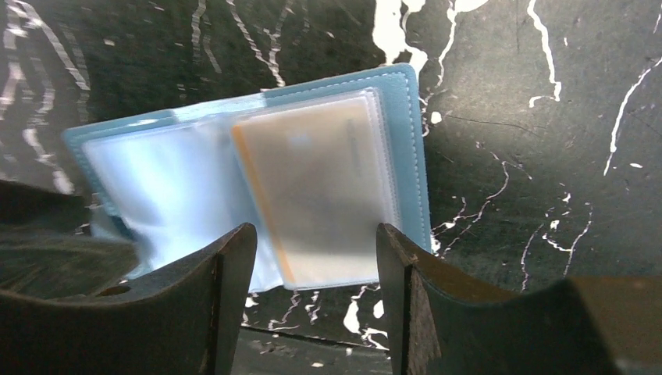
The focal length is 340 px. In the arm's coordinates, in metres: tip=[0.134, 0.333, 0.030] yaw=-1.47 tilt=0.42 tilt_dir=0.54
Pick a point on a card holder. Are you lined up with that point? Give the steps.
Card holder: pixel (295, 159)
Where the gripper would land: (316, 224)
Offset right in the image ~ -0.008 m
Offset up in the image ~ 0.032 m
Image right, in the arm's axes = (cos(yaw), sin(yaw)) = (cos(-1.47), sin(-1.47)) = (0.101, -0.995)
Image up, in the arm's axes = (-sin(yaw), cos(yaw)) = (0.995, 0.101)
Move = offset right * image right + offset up * image up = -0.008 * (0.101, -0.995) + 0.032 * (0.995, 0.101) = (0.031, 0.011) m
New position = tip + move = (0.134, 0.333) + (0.031, 0.011) = (0.165, 0.344) m
Length of the move = sqrt(0.031**2 + 0.011**2) = 0.033 m
Lined up (within 0.02 m)? 0.033 >= 0.02, so no
